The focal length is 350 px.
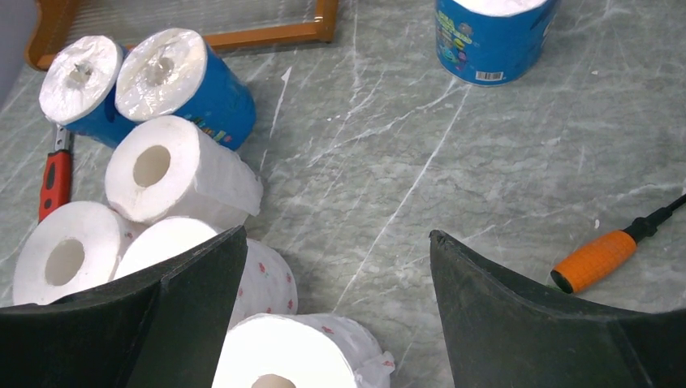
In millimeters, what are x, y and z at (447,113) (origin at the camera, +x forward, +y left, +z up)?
(367, -110, 85)

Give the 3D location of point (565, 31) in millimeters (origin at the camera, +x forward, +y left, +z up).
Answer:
(359, -233, 170)

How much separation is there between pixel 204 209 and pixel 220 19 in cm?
32.5

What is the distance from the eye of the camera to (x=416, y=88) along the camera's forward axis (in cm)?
38.6

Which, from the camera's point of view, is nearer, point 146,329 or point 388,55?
point 146,329

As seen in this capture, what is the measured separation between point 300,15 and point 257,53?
2.99 inches

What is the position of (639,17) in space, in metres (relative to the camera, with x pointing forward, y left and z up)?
(0.343, -0.296, 0.177)

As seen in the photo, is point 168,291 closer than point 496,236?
Yes

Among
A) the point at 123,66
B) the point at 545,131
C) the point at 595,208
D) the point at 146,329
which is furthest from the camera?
the point at 123,66

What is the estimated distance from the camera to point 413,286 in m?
0.323

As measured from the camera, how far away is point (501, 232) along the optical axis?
31.7 cm

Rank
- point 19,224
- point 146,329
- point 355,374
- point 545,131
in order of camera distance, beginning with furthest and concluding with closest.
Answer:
point 19,224 > point 545,131 > point 355,374 > point 146,329

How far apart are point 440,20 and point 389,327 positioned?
0.944ft

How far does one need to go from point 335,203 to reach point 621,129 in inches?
10.94

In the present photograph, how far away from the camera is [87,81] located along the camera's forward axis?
38.1 cm

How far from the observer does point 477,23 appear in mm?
288

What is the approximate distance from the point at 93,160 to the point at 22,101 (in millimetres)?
223

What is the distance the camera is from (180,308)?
94mm

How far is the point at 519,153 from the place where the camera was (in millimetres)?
334

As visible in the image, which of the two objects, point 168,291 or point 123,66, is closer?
point 168,291

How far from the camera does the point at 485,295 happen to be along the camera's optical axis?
0.086m

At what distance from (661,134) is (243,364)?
39.2 centimetres

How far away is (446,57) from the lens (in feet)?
1.182
